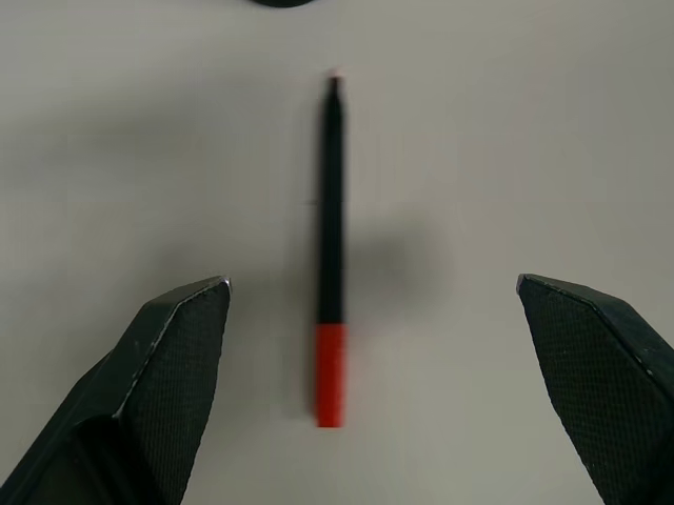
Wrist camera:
Q: Checking: how far is the spot at pixel x=309, y=138 from the red-ended marker at x=330, y=254? A rough figure will do. Reply in plain English.
A: approx 48 mm
